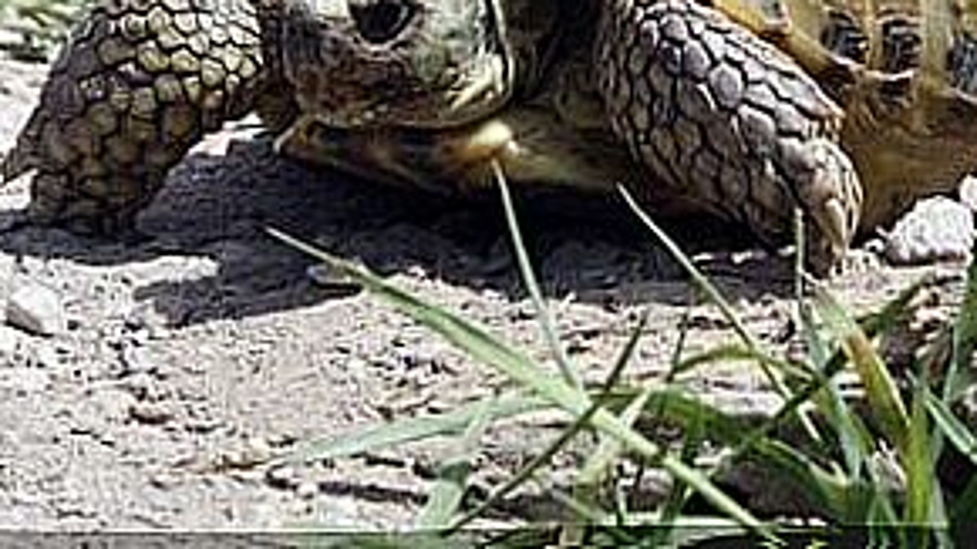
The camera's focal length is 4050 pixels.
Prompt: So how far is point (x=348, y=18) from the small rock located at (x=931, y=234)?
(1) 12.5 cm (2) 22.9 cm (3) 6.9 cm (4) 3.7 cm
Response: (1) 12.5 cm

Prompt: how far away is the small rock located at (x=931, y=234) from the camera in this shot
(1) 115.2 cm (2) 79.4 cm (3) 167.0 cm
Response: (2) 79.4 cm

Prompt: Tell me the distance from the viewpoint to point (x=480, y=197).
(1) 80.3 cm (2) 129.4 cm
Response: (1) 80.3 cm

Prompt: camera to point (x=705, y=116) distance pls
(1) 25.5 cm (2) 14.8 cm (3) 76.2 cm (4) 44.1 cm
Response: (3) 76.2 cm

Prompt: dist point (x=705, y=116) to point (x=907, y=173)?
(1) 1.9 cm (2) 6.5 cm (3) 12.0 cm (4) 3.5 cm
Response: (2) 6.5 cm

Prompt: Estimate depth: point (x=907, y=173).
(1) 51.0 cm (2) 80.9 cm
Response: (2) 80.9 cm

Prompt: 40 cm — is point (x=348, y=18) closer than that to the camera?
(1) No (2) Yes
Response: (1) No

